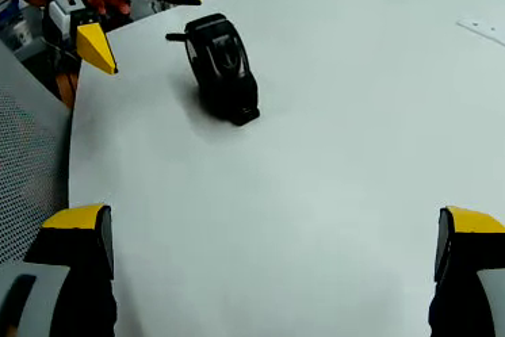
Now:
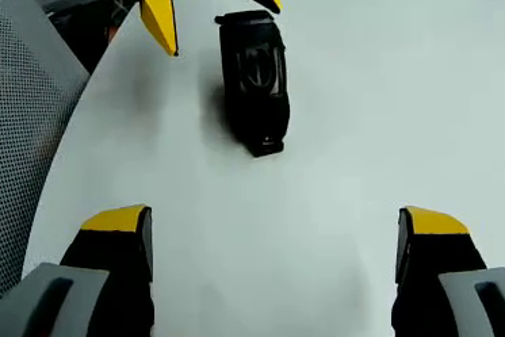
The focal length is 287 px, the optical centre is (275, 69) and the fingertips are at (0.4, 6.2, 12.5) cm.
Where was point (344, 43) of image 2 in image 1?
[282, 30]
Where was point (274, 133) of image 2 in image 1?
[248, 103]
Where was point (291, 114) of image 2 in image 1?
[258, 86]
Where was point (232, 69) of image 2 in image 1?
[203, 61]
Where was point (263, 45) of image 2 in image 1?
[225, 36]
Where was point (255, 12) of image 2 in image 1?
[210, 16]
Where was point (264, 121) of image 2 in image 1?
[238, 97]
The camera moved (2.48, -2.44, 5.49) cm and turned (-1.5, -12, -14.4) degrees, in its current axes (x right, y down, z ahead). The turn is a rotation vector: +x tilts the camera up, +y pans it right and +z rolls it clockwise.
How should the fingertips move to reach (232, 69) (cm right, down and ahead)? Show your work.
Match in image 1: (203, 61)
Lens distortion: small
Corrected for the turn = (203, 61) rotated by (1.5, 12, 14.4) degrees = (269, 44)
Parallax in x = 269 - 232 = 37 px
Pixels from centre = 269 - 275 = -6 px
Depth = (focal length * move right - pixels from centre * move ahead) / parallax = (287 * 2.48 - (-6) * 5.49) / 37 = (711.76 - (-32.94)) / 37 = 744.7 / 37 = 20.1 cm
Right of the camera = (x - centre x) * depth / focal length = (232 - 275) * 20.1 / 287 = -3.0 cm
Down from the camera = (y - centre y) * depth / focal length = (69 - 69) * 20.1 / 287 = 0.0 cm
From the fingertips = (right, down, depth) - fingertips = (-3.0, 0.0, 20.1) - (0.4, 6.2, 12.5) = (-3.4, -6.2, 7.6) cm
Between the fingers? no
